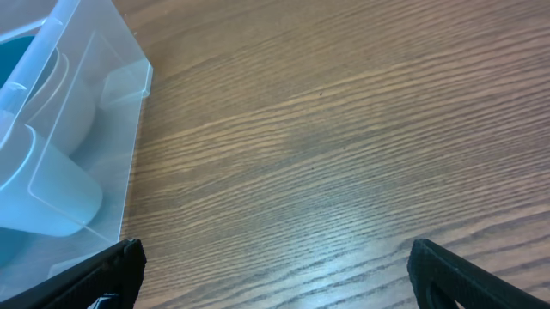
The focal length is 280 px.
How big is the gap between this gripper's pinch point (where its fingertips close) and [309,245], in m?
0.117

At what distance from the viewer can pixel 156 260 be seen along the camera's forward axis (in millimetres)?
229

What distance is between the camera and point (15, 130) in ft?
0.544

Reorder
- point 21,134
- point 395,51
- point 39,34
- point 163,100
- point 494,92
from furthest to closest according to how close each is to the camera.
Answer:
point 163,100 > point 395,51 > point 494,92 > point 39,34 > point 21,134

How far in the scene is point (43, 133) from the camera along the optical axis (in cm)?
19.0

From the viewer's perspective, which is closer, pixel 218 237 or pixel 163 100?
pixel 218 237

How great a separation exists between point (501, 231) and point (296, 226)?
5.27 inches

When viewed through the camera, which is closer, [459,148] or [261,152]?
[459,148]

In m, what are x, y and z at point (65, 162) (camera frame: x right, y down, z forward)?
(-0.161, 0.007, 0.215)

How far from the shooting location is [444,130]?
0.226 meters

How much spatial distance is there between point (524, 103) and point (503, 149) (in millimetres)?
50

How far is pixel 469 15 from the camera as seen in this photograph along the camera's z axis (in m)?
0.291

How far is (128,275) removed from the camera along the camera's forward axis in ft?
0.287

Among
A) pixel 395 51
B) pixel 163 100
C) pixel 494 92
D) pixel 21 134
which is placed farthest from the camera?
pixel 163 100

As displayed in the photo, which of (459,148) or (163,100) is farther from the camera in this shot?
(163,100)

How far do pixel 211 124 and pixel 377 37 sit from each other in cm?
20.8

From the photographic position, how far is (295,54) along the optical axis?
1.087ft

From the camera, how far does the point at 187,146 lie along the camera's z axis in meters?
0.293

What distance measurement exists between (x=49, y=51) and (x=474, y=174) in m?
0.322

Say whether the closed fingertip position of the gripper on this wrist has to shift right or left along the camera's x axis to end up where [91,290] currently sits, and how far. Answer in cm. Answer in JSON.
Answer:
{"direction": "left", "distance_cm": 4.7}

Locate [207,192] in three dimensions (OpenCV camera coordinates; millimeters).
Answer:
(-59, 36, 253)

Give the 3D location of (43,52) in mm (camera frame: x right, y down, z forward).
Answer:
(-163, -72, 196)

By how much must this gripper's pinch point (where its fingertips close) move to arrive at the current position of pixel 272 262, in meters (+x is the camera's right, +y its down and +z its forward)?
(0.000, 0.045, 0.109)

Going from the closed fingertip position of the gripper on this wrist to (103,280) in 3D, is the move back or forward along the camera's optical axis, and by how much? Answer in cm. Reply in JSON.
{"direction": "back", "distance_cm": 1.9}

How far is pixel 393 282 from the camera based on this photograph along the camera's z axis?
0.177 metres

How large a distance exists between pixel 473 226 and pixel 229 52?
1.063 feet

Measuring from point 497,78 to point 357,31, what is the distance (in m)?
0.150
